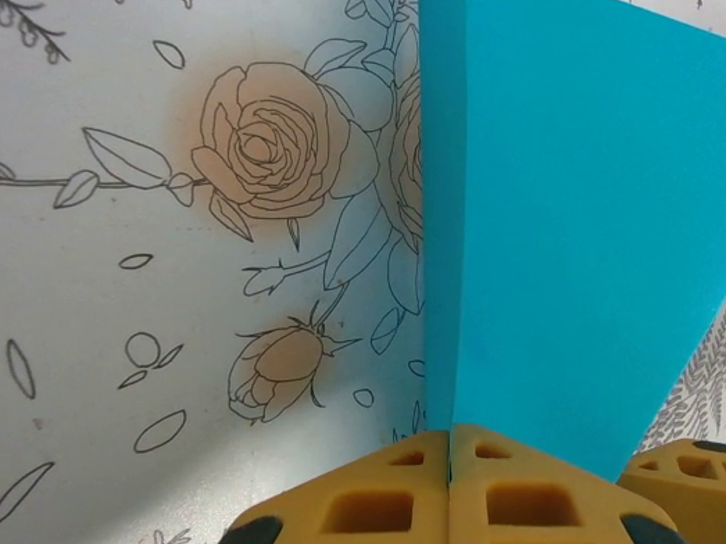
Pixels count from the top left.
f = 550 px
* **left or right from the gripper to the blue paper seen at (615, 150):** Right.
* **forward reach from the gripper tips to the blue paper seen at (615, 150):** 20 millimetres.
